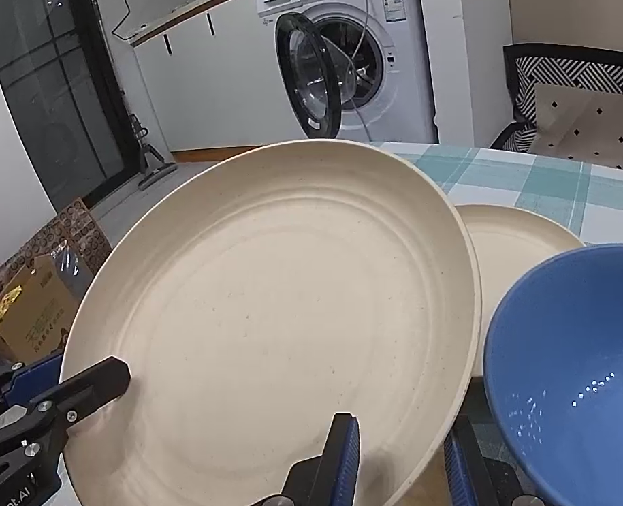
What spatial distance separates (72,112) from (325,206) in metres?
2.46

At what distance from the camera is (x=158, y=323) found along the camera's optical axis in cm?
20.1

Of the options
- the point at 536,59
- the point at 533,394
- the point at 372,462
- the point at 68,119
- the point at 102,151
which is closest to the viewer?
the point at 372,462

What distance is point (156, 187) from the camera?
7.618 feet

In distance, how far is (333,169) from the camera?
0.645 ft

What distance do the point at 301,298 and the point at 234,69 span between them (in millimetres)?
1870

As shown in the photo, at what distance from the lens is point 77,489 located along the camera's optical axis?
13.3 centimetres

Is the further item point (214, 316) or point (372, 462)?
point (214, 316)

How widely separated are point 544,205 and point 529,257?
10.8 centimetres

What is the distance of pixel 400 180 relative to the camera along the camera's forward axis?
169 millimetres

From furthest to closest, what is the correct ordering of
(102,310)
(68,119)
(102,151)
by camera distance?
(102,151) → (68,119) → (102,310)

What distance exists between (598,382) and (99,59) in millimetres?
2638

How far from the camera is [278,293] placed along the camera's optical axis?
0.18 meters

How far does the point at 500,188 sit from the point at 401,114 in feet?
3.25

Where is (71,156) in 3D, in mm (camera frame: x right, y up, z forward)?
(-1412, 604, 2095)

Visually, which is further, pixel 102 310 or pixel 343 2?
pixel 343 2

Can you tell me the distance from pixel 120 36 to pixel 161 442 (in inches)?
103.13

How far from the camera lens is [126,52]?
83.81 inches

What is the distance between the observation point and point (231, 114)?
2.00 metres

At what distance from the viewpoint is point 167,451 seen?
0.506 ft

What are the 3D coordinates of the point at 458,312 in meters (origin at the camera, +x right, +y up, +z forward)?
(0.047, -0.019, 0.125)

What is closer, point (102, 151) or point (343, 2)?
point (343, 2)

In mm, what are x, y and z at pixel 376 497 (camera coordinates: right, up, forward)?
(17, -70, 104)
